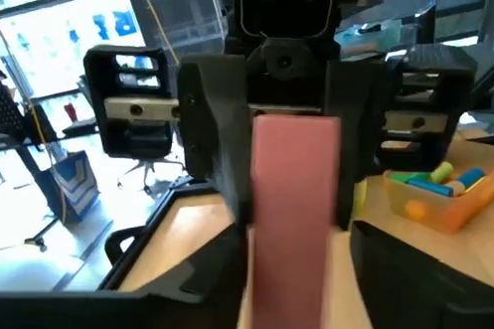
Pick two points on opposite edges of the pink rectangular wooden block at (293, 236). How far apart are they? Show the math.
True span: about 2.2 cm
Endpoints: (255, 235), (328, 238)
Apparent span = sqrt((328 - 255)^2 + (238 - 235)^2) = 73 px
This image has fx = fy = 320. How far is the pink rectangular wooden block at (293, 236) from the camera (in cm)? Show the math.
Depth = focal length * true span / apparent span = 320 * 2.2 / 73 = 9.6 cm
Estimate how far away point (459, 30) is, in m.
2.937
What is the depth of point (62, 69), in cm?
334.9
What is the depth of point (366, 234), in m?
0.093
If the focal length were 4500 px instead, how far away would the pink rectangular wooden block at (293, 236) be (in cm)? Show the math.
Depth = focal length * true span / apparent span = 4500 * 2.2 / 73 = 135.6 cm
